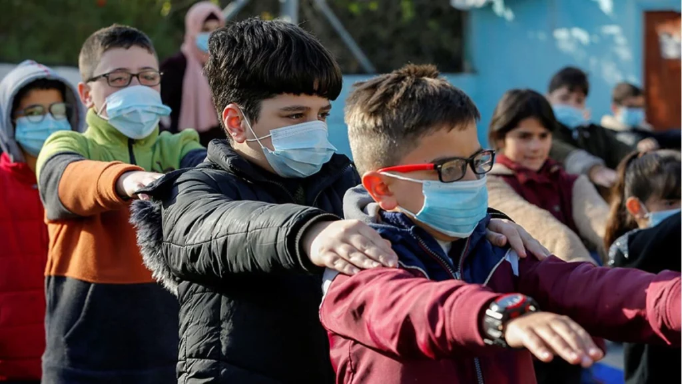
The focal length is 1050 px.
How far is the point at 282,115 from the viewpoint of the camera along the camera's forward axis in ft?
9.96

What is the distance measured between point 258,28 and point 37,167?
4.55 ft

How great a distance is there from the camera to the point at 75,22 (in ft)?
42.5

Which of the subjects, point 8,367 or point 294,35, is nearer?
point 294,35

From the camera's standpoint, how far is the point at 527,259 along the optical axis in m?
2.64

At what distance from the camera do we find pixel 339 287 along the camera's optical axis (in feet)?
7.64

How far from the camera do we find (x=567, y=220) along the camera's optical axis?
5488 mm

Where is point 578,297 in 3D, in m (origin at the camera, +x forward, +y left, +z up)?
(2.43, -0.55, -0.24)

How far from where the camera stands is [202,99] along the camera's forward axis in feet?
24.3

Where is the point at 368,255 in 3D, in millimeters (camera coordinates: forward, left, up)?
(2215, -59, -135)

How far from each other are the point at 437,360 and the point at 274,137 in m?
0.98

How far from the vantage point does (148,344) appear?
3889 millimetres

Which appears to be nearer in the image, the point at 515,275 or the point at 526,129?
the point at 515,275

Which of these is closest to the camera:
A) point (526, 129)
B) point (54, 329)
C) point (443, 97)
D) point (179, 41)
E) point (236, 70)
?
point (443, 97)

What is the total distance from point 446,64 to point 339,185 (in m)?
11.0

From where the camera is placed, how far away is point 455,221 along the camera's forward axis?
2.52 metres

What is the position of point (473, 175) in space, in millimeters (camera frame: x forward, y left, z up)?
(2531, -320, 41)

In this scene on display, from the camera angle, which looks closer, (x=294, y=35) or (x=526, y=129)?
(x=294, y=35)

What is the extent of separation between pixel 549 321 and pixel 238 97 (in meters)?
1.46

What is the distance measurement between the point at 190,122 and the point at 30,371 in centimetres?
321

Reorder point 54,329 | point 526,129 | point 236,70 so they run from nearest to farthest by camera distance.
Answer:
point 236,70
point 54,329
point 526,129

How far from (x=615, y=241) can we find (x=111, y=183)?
249 centimetres

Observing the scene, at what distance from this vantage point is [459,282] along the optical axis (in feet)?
6.97
